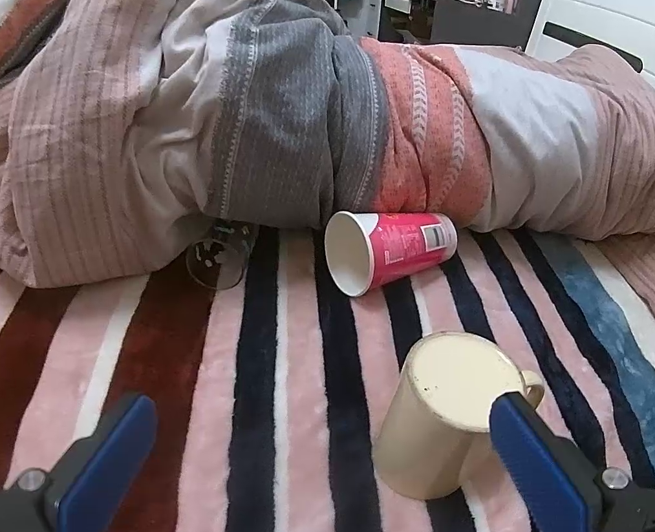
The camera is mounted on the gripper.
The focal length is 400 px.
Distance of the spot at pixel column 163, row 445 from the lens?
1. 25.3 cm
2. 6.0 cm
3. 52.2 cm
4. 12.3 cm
1. 25.3 cm

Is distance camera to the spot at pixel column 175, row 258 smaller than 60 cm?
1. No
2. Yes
2. Yes

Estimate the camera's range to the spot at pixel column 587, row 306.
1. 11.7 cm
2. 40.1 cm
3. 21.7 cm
2. 40.1 cm

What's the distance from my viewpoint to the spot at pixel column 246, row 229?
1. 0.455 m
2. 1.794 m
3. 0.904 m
1. 0.455 m

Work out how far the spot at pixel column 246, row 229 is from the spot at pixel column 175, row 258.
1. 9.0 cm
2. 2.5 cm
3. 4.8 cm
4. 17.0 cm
1. 9.0 cm

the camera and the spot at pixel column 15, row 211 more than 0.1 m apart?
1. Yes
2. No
1. Yes

